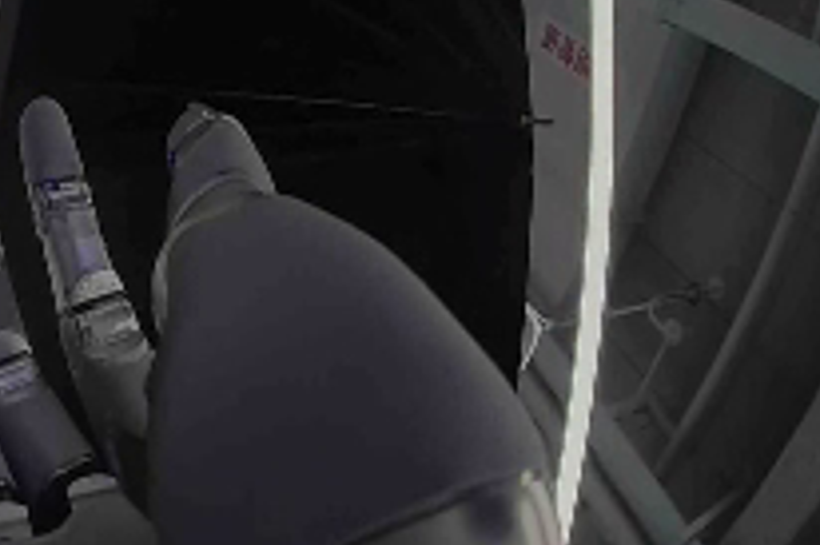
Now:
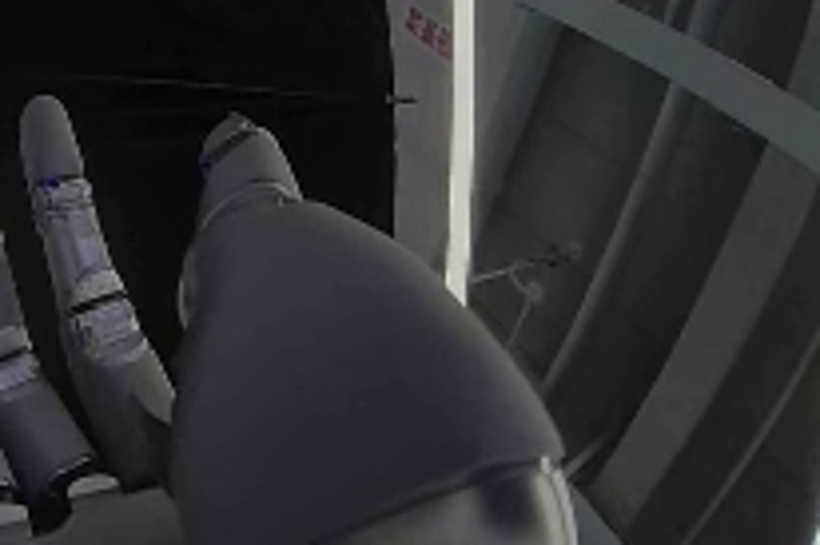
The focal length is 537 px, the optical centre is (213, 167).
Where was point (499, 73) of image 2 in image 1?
[640, 94]
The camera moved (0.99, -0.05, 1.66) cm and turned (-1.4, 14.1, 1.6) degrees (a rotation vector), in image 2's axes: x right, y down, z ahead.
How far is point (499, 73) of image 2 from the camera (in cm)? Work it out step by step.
Match in image 1: (640, 94)
Lens distortion: too large to triangulate
Depth by eye ~ 221.4 cm
